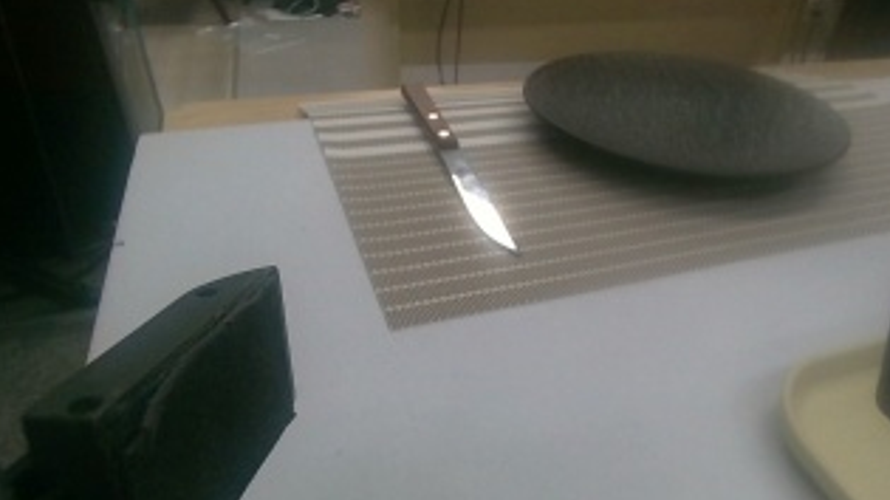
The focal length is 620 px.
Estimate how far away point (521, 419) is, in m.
0.209
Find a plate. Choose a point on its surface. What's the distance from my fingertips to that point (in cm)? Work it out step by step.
Where the fingertips would meet: pixel (572, 320), depth ~ 11.4 cm
Plate: pixel (682, 111), depth ~ 42.8 cm
Ahead = object depth - fingertip depth = 42.8 - 11.4 = 31.4 cm
Right of the fingertips ~ 10.4 cm
Down from the fingertips ~ -12.5 cm
Total distance = sqrt(ahead**2 + right**2 + down**2) = sqrt(31.4**2 + 10.4**2 + (-12.5)**2) = 35.4 cm
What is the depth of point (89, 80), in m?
1.142
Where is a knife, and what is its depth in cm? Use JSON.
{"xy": [459, 168], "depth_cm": 34.7}
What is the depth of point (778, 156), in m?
0.366
